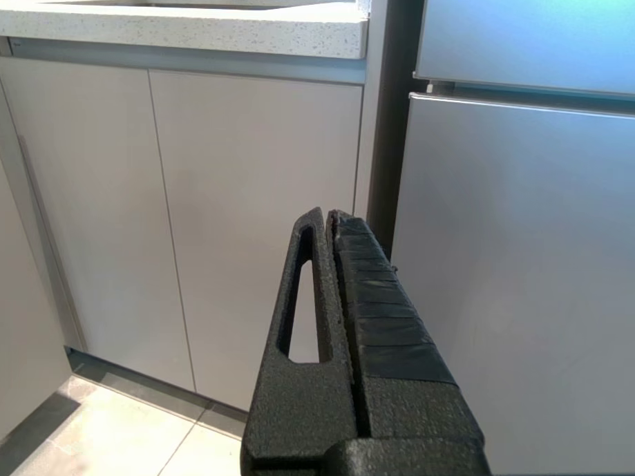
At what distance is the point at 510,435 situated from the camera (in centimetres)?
56.7

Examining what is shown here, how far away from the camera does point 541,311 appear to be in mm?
485

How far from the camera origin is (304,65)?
0.521 metres

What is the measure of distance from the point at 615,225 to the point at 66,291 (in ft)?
3.146

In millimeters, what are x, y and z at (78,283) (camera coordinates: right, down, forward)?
(-495, 94, 891)

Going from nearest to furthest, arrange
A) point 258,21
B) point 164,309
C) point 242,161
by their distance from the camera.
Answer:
point 258,21
point 242,161
point 164,309

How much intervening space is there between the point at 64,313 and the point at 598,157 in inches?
40.10

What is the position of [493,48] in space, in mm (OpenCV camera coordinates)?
(154, -168, 401)

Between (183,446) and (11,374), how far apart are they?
1.204 feet

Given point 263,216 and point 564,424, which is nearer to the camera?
point 564,424

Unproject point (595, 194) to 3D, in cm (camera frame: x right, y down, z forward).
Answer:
(25.2, -4.0, 41.8)

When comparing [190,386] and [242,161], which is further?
[190,386]

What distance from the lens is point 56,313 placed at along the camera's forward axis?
972 millimetres

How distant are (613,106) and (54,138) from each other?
766 millimetres

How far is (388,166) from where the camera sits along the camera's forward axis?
1.871 feet

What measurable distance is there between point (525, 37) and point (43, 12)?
1.983ft

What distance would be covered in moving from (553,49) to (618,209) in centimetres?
15.5

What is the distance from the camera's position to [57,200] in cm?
79.0

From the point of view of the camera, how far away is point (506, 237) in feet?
1.527

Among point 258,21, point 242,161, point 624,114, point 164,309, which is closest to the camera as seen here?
point 624,114

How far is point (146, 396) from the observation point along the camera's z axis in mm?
1004

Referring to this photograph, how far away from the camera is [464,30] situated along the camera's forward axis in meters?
0.404

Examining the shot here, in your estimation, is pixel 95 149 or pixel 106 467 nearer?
pixel 95 149
